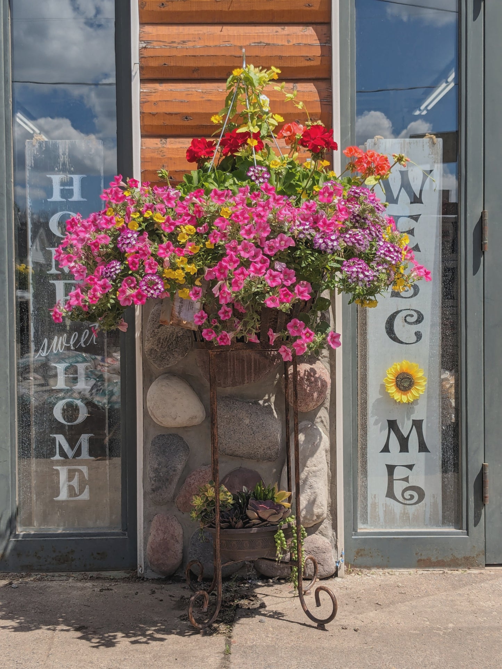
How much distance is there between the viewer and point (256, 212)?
2.14 metres

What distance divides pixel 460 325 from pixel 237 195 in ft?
5.34

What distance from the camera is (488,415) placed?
3.26 m

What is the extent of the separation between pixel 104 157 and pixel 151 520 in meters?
1.93

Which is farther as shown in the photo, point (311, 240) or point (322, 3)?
point (322, 3)

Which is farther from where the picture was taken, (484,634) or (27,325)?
(27,325)

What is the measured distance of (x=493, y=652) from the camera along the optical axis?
7.81 feet

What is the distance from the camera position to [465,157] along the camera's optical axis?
3.23 meters

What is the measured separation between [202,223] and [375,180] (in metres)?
0.78

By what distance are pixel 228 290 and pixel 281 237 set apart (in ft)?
0.87

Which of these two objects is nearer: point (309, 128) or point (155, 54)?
point (309, 128)

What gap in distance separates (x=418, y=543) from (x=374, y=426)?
648mm

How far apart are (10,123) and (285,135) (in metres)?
1.60

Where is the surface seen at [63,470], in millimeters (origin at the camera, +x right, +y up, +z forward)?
(-1008, -735, 3254)

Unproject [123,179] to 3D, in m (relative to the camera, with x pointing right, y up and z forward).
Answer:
(-0.68, 0.83, 3.24)

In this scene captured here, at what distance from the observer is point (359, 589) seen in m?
2.95

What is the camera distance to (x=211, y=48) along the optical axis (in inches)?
121

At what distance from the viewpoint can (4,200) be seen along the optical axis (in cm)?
320

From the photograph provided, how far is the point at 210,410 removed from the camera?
2.88 m

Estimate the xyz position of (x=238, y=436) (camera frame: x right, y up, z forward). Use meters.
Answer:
(-0.06, -0.51, 3.01)

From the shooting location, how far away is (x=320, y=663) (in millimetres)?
2289
